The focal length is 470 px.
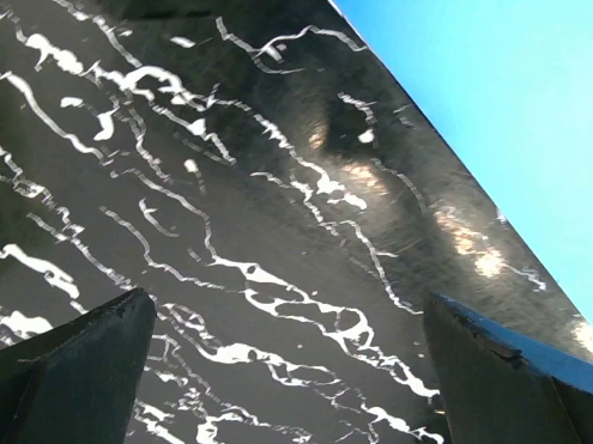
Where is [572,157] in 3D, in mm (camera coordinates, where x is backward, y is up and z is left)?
(-200, 28, -118)

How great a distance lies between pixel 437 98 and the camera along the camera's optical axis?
20.3 cm

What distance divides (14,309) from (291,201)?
0.207m

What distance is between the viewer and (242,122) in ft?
0.748

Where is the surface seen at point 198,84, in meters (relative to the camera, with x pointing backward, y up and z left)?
(-0.224, 0.065, 0.047)

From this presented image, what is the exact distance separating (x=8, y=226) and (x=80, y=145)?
0.079m

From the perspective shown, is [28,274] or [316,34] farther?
[28,274]

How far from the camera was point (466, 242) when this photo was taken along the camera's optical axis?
0.234 m

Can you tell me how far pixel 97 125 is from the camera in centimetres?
24.1

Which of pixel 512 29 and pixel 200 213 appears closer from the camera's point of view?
pixel 512 29

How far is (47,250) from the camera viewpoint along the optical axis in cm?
28.0

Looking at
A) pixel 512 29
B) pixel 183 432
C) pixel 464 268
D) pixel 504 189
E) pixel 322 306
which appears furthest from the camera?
pixel 183 432

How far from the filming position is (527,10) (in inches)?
7.25

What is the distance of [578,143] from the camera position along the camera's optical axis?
197 millimetres

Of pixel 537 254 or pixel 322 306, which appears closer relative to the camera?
pixel 537 254

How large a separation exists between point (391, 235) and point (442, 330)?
0.112 meters

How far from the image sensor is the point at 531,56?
0.623ft

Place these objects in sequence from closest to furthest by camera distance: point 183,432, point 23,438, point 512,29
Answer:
point 23,438
point 512,29
point 183,432

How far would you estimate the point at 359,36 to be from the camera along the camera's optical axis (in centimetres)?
20.3

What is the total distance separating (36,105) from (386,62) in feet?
0.584

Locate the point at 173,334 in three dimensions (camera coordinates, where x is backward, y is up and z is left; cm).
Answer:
(-29.1, -7.1, 7.8)

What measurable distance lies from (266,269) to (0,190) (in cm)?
16.1

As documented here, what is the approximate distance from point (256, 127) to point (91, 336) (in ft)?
0.482
